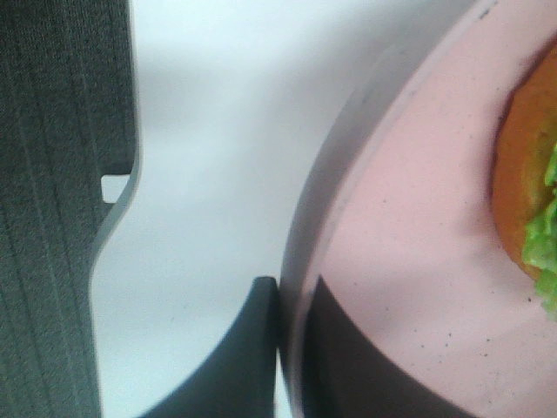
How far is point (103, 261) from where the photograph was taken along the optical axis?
0.634 feet

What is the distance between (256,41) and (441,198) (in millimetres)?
96

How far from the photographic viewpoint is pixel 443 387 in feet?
0.507

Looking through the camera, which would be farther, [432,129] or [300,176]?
[300,176]

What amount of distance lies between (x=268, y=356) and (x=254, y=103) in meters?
0.127

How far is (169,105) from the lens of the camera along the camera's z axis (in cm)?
17.3

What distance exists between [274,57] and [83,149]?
63.1 centimetres

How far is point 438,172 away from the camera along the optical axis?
0.124 meters

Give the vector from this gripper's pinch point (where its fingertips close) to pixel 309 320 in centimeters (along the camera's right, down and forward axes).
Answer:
(0.6, -0.4, -2.8)

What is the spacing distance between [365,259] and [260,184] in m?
0.091

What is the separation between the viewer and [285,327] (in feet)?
0.318

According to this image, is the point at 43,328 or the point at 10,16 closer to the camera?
the point at 10,16

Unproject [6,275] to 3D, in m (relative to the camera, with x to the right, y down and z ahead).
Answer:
(-0.483, 0.145, 0.779)

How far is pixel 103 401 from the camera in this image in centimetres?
23.0

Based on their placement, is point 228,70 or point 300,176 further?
point 300,176

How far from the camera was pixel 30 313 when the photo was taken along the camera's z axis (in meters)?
0.826

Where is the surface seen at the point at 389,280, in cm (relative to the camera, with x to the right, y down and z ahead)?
(3.3, 2.6, 13.1)

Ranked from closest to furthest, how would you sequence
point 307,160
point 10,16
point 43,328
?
point 307,160 < point 10,16 < point 43,328

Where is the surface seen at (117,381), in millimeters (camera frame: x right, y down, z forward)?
(-83, 96, 225)

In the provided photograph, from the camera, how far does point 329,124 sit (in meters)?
0.204

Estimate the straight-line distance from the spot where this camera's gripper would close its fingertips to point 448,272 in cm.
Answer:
6.0

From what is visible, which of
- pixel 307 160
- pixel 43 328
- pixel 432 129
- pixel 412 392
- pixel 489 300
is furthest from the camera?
pixel 43 328

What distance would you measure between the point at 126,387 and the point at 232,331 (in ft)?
0.567

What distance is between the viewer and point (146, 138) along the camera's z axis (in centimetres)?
17.6

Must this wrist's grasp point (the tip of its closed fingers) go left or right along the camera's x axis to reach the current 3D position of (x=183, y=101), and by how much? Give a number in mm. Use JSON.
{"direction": "left", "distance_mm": 39}

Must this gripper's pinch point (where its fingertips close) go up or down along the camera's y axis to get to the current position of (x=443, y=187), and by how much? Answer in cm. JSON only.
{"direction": "up", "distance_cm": 3.3}
